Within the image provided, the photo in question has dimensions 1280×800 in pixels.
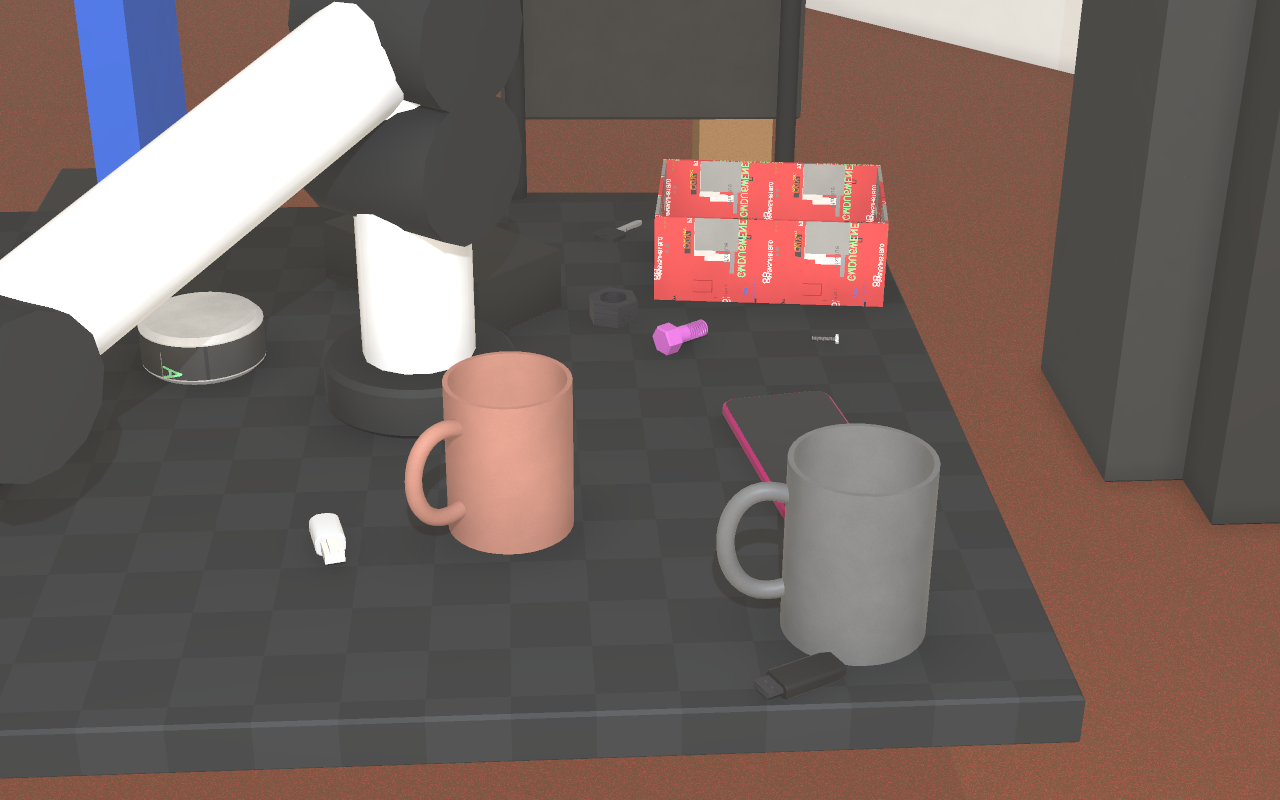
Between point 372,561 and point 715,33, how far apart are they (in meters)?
1.66

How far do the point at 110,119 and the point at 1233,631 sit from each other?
1.66 meters

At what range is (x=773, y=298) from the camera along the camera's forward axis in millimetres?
1424

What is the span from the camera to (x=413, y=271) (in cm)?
120.5

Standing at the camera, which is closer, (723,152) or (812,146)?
(723,152)

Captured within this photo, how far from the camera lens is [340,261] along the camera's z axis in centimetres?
144.2

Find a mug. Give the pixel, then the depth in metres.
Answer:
(502, 453), 1.078 metres

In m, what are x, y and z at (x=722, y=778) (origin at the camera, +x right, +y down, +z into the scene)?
(0.099, 0.454, 2.293)

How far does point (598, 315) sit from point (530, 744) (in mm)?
470

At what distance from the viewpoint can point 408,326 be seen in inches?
48.11

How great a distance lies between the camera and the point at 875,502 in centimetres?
96.6

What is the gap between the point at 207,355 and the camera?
4.223ft

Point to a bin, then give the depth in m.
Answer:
(770, 245), 1.405 m

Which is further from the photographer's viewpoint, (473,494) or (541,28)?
(541,28)

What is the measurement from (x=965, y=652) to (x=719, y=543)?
145 mm

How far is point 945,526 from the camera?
3.739ft

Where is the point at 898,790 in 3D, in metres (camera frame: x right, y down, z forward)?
(0.307, 0.464, 2.275)

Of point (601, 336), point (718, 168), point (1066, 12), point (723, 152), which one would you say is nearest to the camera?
point (601, 336)

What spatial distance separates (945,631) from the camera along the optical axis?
3.414 ft
